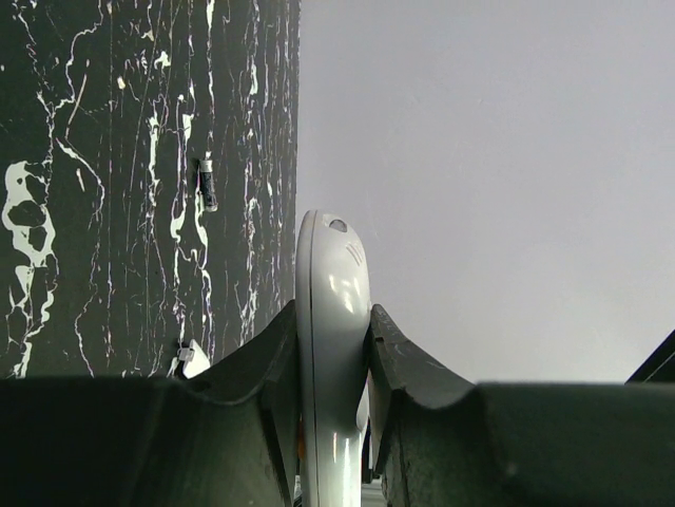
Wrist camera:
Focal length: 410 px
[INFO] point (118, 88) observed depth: 222 mm
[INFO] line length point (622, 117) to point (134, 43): 803 mm
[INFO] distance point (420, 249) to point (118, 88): 623 mm
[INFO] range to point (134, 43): 234 mm
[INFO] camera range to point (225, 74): 376 mm
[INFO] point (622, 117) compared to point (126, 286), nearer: Point (126, 286)
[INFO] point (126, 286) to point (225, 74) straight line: 232 mm
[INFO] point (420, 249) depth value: 776 mm
